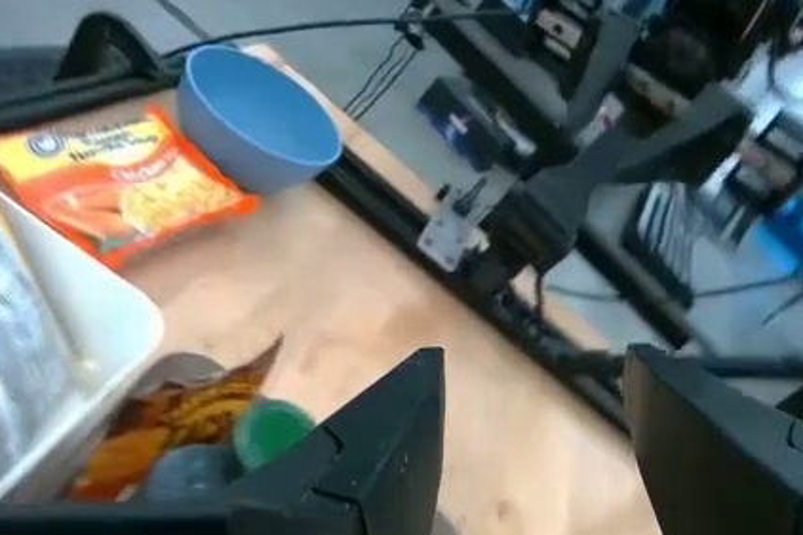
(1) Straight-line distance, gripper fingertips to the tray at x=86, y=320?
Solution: Around 297 mm, I'd say.
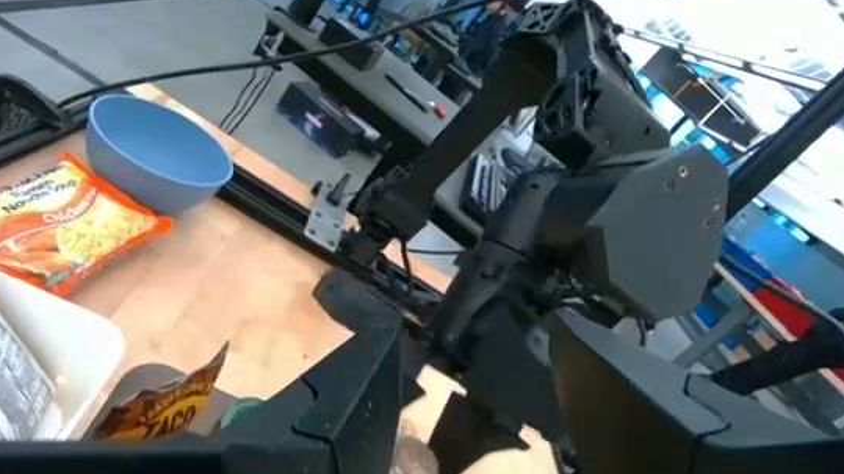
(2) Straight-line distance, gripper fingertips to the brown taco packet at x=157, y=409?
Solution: Around 231 mm, I'd say.
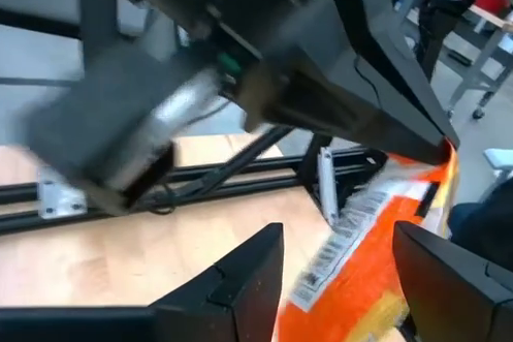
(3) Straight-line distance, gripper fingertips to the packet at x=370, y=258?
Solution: Around 16 mm, I'd say.
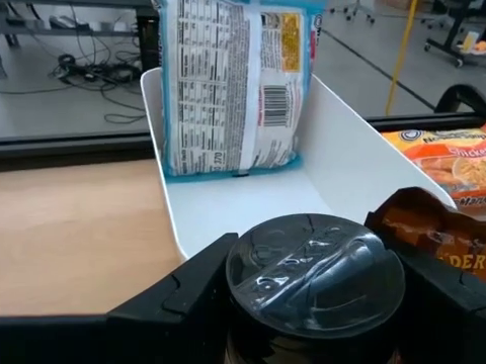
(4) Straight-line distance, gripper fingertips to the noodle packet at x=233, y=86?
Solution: Around 149 mm, I'd say.
